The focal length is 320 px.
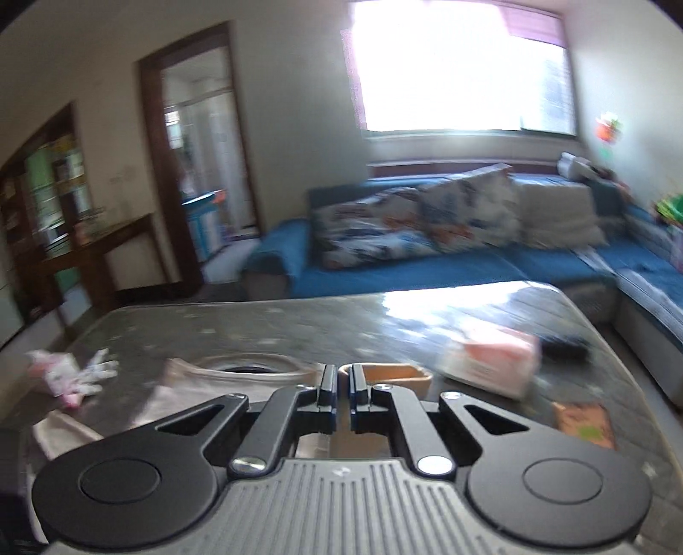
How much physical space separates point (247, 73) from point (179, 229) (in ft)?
4.500

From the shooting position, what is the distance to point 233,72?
1.647 meters

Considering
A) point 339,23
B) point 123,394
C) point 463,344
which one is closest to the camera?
point 463,344

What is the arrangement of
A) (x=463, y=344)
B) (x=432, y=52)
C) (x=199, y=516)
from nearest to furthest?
(x=199, y=516) → (x=463, y=344) → (x=432, y=52)

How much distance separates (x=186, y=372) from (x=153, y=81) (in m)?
2.524

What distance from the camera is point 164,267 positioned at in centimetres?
237.3

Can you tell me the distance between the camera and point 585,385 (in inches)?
12.91

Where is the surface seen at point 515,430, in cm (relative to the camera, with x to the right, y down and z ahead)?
(4.3, 3.4, 6.5)

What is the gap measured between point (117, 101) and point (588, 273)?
3465 mm

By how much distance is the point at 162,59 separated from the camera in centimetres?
164.4

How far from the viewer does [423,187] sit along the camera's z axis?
5.764ft

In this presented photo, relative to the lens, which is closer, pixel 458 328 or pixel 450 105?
pixel 458 328

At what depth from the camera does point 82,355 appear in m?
0.557

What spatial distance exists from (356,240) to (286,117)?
968mm

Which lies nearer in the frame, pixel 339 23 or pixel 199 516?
pixel 199 516

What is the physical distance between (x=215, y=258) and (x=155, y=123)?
1740mm

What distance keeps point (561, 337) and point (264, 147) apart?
2014mm

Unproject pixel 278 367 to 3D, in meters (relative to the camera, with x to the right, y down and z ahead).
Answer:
(-0.097, 0.113, 0.479)

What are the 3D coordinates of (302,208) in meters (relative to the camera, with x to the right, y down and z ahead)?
(-0.253, -0.571, 2.041)

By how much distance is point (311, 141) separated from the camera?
1.867m

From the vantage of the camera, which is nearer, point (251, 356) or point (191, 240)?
point (251, 356)

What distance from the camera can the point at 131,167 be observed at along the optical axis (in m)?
2.002

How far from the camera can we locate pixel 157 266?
233.7cm
